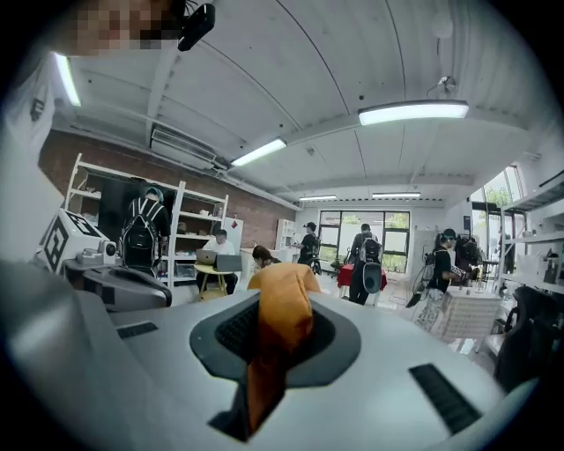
Query: Give the depth of the point at x=214, y=208 relative to the camera.
Result: approximately 3.15 meters
Query: How much farther from the camera is the point at x=260, y=176 than the point at x=210, y=136?
Result: approximately 1.71 meters
Query: What is the distance between the camera and the point at x=332, y=151?
Result: approximately 2.17 meters
Query: Depth of the point at x=248, y=199 minus depth of the point at x=306, y=104?
Result: approximately 2.80 meters
Query: Give the depth of the point at x=345, y=120 relative to the camera.
Result: approximately 1.34 meters
Query: Estimate the true distance between the point at x=260, y=176 and the point at x=210, y=136.
Result: approximately 1.87 meters
Query: What's the distance between the point at x=306, y=104 and the point at x=214, y=208?
Result: approximately 2.94 meters
